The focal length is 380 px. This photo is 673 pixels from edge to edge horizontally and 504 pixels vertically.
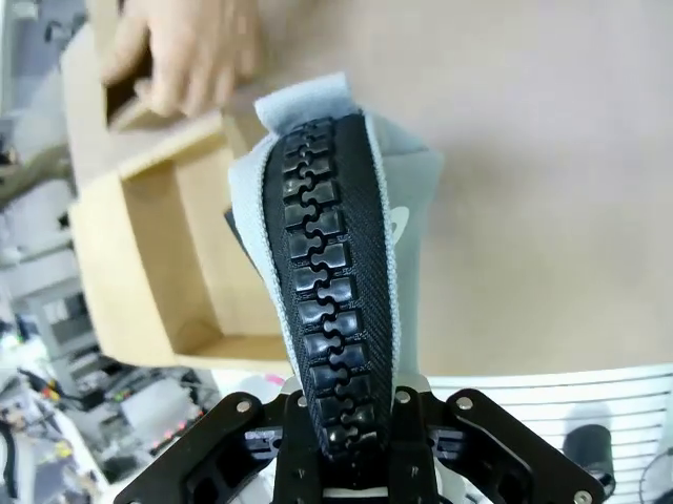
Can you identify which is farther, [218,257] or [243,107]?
[218,257]

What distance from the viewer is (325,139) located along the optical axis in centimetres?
9.2

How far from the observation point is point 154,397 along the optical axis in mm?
1935

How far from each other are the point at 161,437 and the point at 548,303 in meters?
2.193

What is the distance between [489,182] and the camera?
11.55 inches

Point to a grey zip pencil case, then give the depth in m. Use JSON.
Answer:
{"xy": [328, 263], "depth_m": 0.089}

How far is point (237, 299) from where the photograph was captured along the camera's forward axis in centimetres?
46.4

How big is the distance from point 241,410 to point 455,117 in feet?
0.899

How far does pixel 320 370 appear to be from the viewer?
0.300 feet

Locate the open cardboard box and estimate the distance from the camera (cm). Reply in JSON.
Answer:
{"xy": [158, 252], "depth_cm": 42.6}

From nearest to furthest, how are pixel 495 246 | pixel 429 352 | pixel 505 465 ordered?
pixel 505 465
pixel 495 246
pixel 429 352

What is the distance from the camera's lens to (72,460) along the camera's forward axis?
1682 mm

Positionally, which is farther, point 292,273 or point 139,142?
point 139,142

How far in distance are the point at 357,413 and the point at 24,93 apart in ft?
12.368

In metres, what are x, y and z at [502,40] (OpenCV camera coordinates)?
(0.133, -0.176, 0.253)

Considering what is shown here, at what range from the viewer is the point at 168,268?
1.434 ft

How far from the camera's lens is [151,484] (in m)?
0.083

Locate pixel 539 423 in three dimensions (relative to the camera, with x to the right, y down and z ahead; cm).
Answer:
(29.0, 23.6, 46.0)

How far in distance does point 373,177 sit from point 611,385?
1.661 feet
